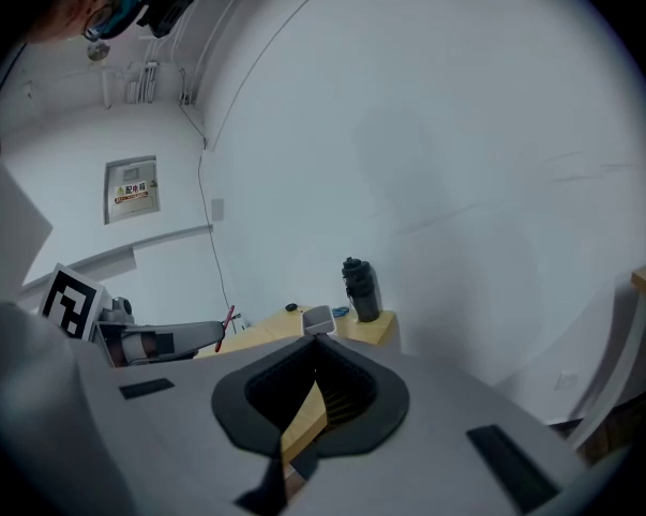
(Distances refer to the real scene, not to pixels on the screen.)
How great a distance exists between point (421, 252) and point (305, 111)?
64.3 cm

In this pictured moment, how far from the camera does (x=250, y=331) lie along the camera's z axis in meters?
0.678

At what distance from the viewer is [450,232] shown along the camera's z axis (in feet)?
1.139

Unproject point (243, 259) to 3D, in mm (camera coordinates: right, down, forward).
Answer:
(-559, 13, 1074)

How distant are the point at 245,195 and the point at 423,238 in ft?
3.045

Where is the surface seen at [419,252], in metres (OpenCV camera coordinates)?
(0.264, -0.015, 0.409)

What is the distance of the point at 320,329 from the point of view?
427mm

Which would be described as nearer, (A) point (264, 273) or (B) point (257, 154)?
(B) point (257, 154)

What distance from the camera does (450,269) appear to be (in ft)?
1.199

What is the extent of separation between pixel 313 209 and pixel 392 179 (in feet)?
0.990

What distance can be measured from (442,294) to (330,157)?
0.547 meters

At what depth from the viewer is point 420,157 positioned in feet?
1.114

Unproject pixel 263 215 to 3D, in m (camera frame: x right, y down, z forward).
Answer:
(-0.316, -0.224, 0.809)

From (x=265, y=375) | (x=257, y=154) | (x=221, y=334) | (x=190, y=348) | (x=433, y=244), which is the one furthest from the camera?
(x=257, y=154)

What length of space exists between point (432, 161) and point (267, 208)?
0.708 meters

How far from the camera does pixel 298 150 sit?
1.853ft

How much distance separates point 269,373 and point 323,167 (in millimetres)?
591

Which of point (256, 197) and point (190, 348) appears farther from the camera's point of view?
point (256, 197)

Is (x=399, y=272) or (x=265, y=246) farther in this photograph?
(x=265, y=246)

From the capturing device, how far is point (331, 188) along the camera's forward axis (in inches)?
20.77

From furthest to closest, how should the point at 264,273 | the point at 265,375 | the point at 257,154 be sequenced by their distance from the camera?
the point at 264,273 > the point at 257,154 > the point at 265,375

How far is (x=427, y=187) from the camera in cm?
35.2

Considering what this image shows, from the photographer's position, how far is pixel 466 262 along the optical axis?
33.6cm
